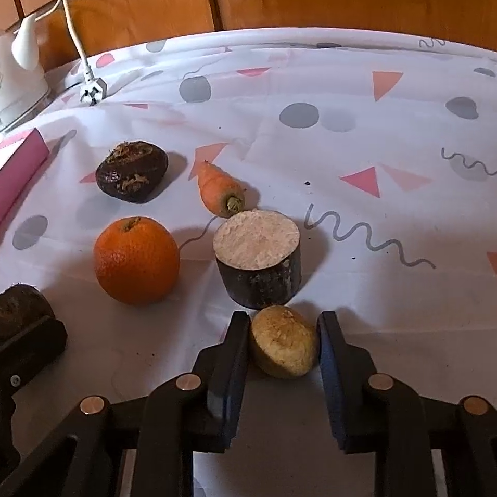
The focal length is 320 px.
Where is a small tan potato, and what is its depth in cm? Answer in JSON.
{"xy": [284, 342], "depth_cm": 10.1}
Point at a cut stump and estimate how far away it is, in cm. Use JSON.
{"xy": [258, 256], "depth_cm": 11.9}
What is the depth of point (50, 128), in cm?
25.9
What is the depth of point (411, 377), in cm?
10.6
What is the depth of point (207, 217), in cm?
17.1
